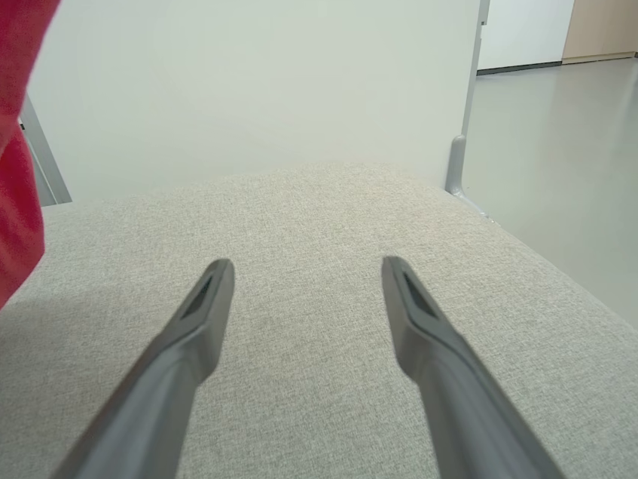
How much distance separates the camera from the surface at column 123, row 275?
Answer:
about 30.3cm
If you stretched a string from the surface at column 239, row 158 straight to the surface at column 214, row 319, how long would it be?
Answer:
about 80.0cm
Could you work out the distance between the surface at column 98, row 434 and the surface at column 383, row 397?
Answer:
about 18.9cm
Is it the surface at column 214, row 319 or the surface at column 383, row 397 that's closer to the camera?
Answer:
the surface at column 214, row 319
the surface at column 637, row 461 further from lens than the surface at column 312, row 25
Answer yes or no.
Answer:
no
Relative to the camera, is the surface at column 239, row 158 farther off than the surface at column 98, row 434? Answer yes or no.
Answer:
yes
